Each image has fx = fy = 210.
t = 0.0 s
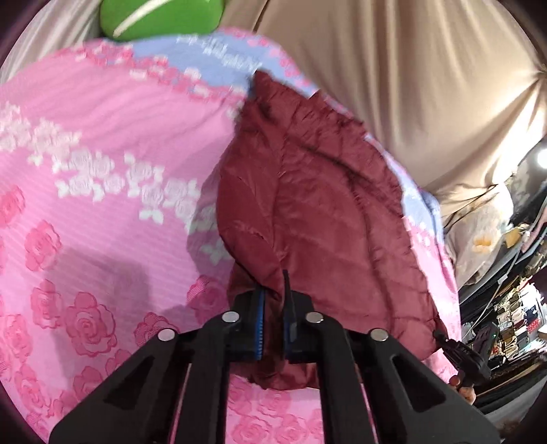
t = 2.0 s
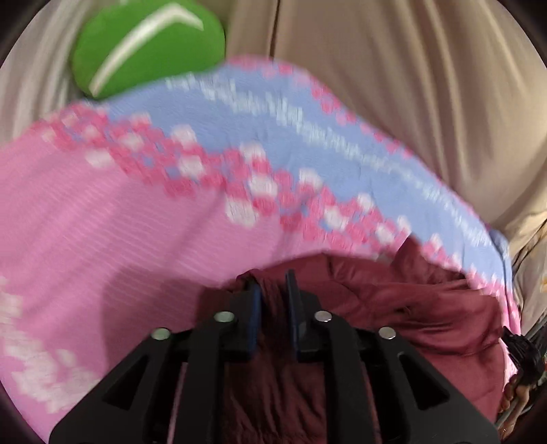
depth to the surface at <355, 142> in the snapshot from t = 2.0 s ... 0.417m
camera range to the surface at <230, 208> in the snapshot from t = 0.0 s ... 0.161m
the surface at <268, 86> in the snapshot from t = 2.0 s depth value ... 0.350m
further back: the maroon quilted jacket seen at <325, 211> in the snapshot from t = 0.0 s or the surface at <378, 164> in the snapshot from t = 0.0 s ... the surface at <378, 164> in the snapshot from t = 0.0 s
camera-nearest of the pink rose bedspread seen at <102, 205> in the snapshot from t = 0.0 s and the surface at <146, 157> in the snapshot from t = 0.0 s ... the pink rose bedspread seen at <102, 205> in the snapshot from t = 0.0 s
